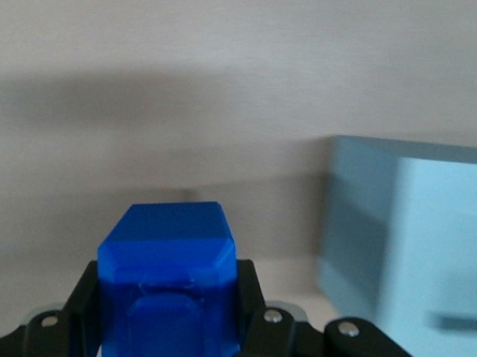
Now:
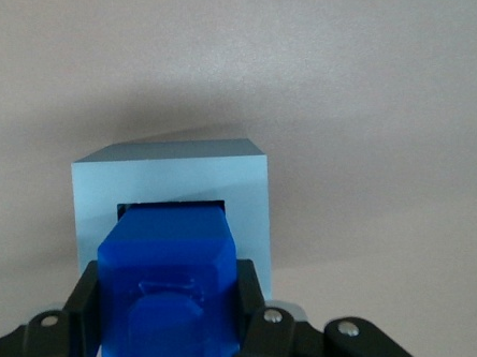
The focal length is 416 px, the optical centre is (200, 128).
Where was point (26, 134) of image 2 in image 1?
[255, 106]
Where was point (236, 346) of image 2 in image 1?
on the gripper
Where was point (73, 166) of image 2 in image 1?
[416, 161]
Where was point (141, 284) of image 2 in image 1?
moved
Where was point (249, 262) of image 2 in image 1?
on the gripper
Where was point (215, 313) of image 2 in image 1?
moved
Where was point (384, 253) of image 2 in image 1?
out of view
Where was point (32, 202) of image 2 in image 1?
[246, 183]
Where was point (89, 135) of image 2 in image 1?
[326, 120]
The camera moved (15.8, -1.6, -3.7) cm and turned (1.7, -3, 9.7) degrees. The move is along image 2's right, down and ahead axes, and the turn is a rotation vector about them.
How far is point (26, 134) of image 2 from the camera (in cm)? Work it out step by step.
Same point in image 1: (255, 106)
Lens distortion: small
Without the rotation = (255, 106) rotated by (-1.7, 3, -9.7) degrees = (274, 107)
Shift in x = 274 - 26 = 248 px
Pixels from centre = 274 - 200 = 74 px
Depth = (focal length * move right - pixels from centre * move ahead) / shift = (416 * 15.8 - 74 * (-3.7)) / 248 = (6572.8 - (-273.8)) / 248 = 6846.6 / 248 = 27.6 cm
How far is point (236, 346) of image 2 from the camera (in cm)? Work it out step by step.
Same point in image 1: it moves with the camera, so can't triangulate
Depth by eye ≈ 12.8 cm
